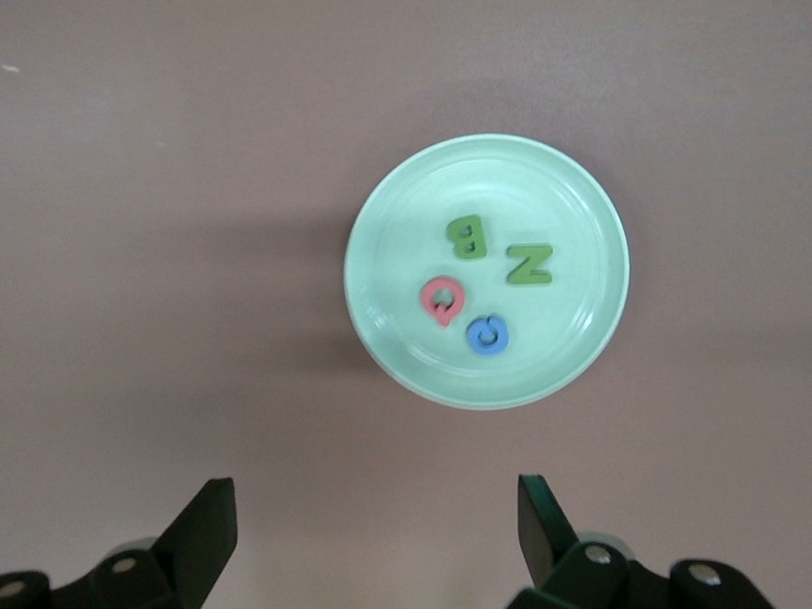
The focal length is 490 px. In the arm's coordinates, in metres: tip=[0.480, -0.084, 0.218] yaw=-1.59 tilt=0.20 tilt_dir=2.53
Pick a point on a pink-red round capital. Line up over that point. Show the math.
Pink-red round capital: pixel (442, 301)
Going straight down, the gripper lands at: (424, 307)
Gap right in the picture ≈ 0.013 m
Gap up in the picture ≈ 0.003 m
Picture right, in the arm's axes = (cos(yaw), sin(yaw)) = (cos(-1.59), sin(-1.59)) = (-0.019, -1.000)
Picture up, in the arm's axes = (-sin(yaw), cos(yaw)) = (1.000, -0.019)
Move = gap right · picture right + gap up · picture up = 0.013 · (-0.019, -1.000) + 0.003 · (1.000, -0.019) = (0.003, -0.013) m
Target = tip + move = (0.480, -0.084) + (0.003, -0.013) = (0.483, -0.097) m
Distance to move = √(0.003² + (-0.013)²) = 0.013 m
Lined up before moving (within 0.02 m)? 0.013 < 0.02, so yes
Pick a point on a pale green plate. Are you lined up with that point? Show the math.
Pale green plate: pixel (557, 190)
Going straight down, the gripper lands at: (424, 307)
Gap right in the picture ≈ 0.091 m
Gap up in the picture ≈ 0.084 m
Picture right, in the arm's axes = (cos(yaw), sin(yaw)) = (cos(-1.59), sin(-1.59)) = (-0.019, -1.000)
Picture up, in the arm's axes = (-sin(yaw), cos(yaw)) = (1.000, -0.019)
Move = gap right · picture right + gap up · picture up = 0.091 · (-0.019, -1.000) + 0.084 · (1.000, -0.019) = (0.082, -0.093) m
Target = tip + move = (0.480, -0.084) + (0.082, -0.093) = (0.562, -0.177) m
Distance to move = √(0.082² + (-0.093)²) = 0.124 m
Lined up (within 0.02 m)? 0.124 ≥ 0.02, so no
